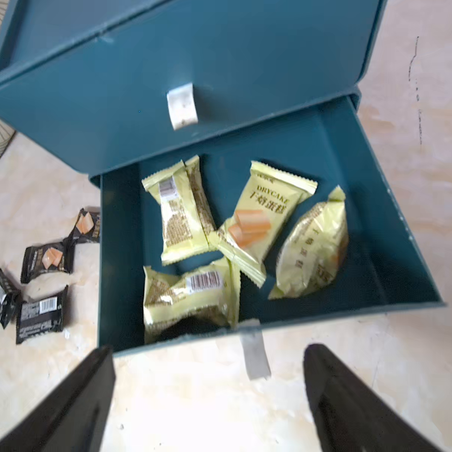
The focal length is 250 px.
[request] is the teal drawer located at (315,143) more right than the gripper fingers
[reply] yes
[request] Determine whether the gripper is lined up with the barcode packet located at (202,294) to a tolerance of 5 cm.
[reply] yes
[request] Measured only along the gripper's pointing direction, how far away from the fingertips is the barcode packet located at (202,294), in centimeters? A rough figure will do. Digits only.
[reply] 8
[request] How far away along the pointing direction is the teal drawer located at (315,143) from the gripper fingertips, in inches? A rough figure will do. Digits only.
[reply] 6
